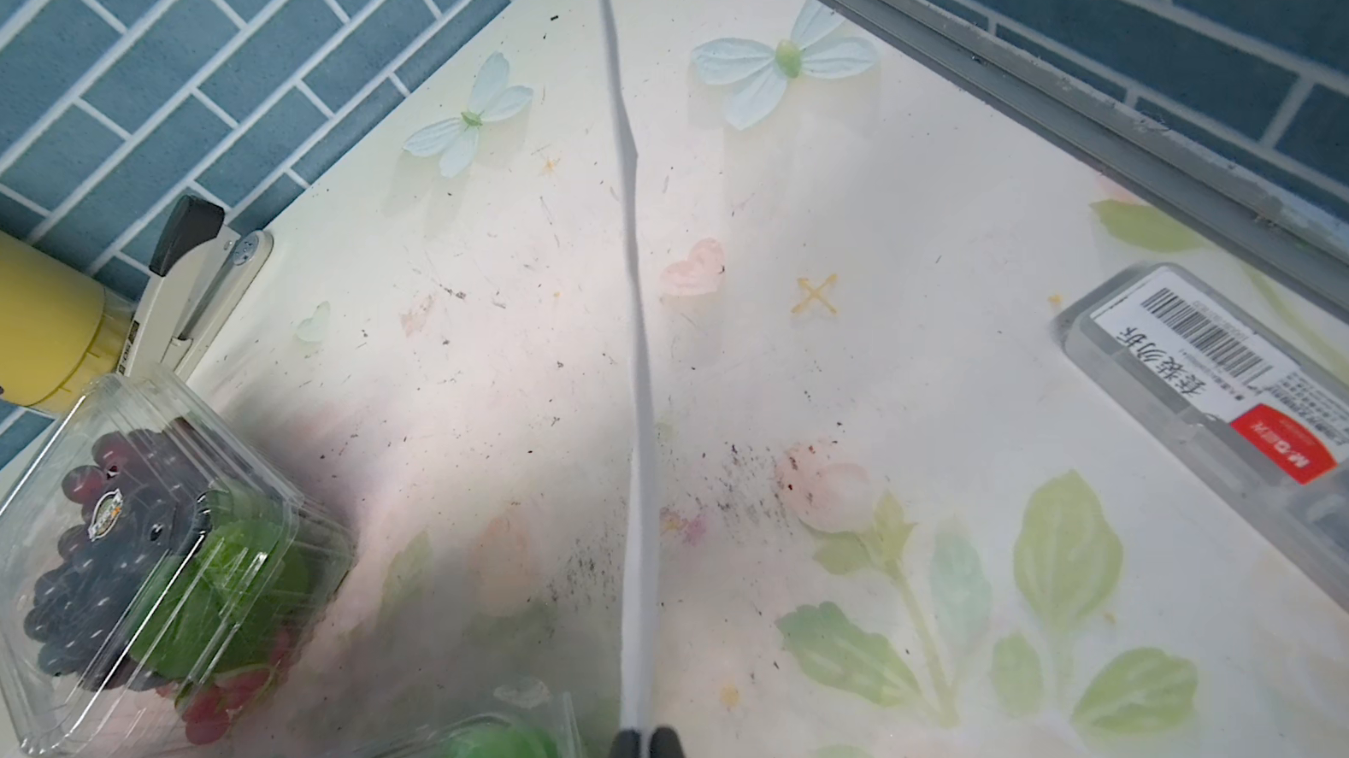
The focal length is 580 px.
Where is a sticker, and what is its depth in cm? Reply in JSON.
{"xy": [1181, 334], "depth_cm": 21.1}
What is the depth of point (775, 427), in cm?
26.7
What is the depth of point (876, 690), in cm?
21.5
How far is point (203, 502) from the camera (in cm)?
27.5
